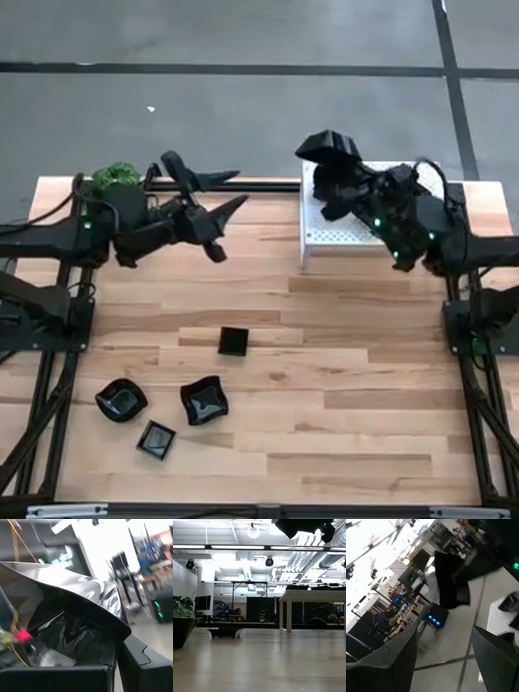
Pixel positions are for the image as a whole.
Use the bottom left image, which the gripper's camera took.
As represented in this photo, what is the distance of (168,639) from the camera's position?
2174 millimetres

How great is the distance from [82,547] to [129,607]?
2783mm

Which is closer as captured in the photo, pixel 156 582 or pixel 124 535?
pixel 156 582

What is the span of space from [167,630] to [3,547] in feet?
11.926

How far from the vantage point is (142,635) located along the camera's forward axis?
2623mm

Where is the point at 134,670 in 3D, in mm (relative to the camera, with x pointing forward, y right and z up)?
(61, 19, -26)

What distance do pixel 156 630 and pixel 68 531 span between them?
405.9 centimetres

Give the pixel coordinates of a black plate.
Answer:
(65, 610)

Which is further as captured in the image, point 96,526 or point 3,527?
point 96,526

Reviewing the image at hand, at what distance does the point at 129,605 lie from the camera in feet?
12.408

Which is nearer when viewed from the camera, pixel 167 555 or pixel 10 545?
pixel 167 555

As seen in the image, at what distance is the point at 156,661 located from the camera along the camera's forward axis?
0.058 meters

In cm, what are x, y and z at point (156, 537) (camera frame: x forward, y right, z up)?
(378.4, 177.8, 173.1)

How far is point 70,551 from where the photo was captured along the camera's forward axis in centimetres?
497.5

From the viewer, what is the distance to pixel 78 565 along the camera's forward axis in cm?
518.6

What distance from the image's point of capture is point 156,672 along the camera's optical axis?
0.043 metres

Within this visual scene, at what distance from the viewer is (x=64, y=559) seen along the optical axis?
4.760m

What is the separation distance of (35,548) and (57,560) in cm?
71.7
